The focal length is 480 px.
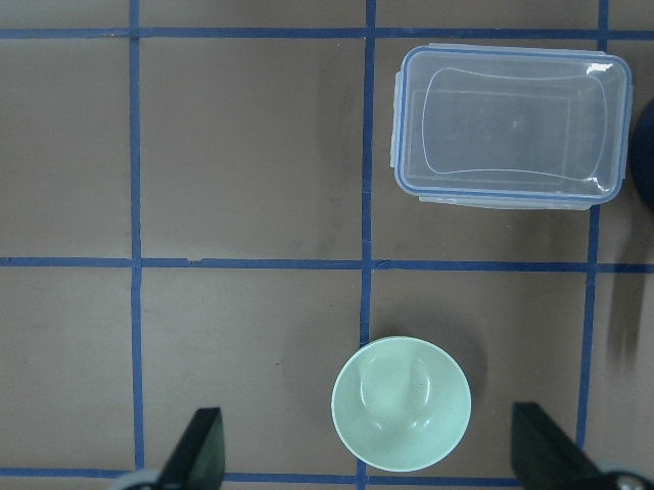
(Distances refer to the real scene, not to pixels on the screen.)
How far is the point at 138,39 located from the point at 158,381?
0.363m

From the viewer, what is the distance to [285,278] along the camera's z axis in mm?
506

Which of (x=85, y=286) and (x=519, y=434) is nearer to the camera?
(x=519, y=434)

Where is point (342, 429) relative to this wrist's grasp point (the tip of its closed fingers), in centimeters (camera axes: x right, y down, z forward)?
(0.2, 12.3, 30.7)

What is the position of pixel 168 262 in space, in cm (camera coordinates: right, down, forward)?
(-17.2, 1.9, 50.7)

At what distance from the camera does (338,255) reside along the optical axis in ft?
1.652

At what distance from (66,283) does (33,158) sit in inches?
5.38

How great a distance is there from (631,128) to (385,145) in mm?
252

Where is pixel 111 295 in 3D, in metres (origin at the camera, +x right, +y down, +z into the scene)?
(-0.233, 0.054, 0.511)

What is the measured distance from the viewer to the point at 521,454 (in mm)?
138

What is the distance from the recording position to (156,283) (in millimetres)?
509

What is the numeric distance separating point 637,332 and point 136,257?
21.23 inches

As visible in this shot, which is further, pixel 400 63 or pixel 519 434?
pixel 400 63

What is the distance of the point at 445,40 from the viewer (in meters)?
0.485

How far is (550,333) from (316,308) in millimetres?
251

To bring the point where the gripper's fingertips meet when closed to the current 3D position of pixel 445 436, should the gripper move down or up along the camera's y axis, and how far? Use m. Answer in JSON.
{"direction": "down", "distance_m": 0.133}

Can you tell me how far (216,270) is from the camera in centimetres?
50.7

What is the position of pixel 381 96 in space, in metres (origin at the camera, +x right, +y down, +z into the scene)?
(0.054, -0.153, 0.490)

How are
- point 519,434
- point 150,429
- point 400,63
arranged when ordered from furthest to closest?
point 150,429, point 400,63, point 519,434

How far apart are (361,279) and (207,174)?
0.196 metres

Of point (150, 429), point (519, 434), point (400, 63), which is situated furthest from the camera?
point (150, 429)

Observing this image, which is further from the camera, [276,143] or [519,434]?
[276,143]

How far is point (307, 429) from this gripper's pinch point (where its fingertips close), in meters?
0.388

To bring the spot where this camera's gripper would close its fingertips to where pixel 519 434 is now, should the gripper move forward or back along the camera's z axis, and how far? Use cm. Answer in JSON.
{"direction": "back", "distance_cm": 2.1}

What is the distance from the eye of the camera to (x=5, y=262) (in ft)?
1.672

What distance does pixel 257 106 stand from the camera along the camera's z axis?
49.3 centimetres

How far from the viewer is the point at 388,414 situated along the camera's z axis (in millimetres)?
509
